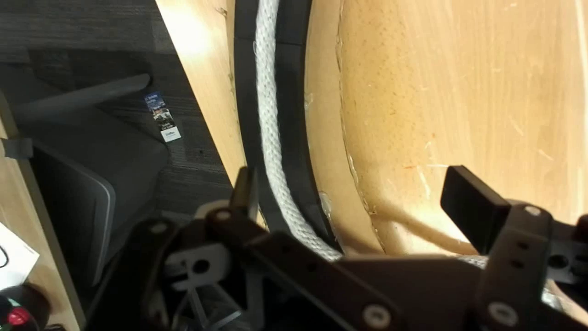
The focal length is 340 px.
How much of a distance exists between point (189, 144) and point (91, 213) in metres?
0.46

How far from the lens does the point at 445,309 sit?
77mm

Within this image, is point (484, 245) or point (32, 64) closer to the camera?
point (484, 245)

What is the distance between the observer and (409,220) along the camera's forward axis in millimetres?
398

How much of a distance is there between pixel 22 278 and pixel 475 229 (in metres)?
1.10

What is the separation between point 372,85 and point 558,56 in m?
0.17

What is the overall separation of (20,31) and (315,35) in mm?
1685

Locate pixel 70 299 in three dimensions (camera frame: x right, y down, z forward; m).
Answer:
(-0.597, 0.355, 0.897)

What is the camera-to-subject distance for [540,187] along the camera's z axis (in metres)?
0.35

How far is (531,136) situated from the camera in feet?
1.11

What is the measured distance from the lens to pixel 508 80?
33.0cm

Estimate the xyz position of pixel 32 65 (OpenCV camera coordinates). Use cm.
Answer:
(-114.7, -44.1, 147.9)

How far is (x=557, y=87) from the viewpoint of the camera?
0.32m

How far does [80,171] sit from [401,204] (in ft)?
3.29

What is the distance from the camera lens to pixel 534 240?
0.09 metres

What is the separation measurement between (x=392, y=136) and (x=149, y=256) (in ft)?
1.05

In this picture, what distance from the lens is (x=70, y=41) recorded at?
4.547 ft

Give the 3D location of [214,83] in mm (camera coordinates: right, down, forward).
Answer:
(-92, -96, 388)

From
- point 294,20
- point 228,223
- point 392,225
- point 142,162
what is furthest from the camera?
point 142,162

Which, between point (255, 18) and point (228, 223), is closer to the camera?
point (228, 223)

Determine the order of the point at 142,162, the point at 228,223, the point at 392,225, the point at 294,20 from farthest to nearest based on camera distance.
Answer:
the point at 142,162 → the point at 392,225 → the point at 294,20 → the point at 228,223

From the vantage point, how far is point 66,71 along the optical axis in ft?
4.72
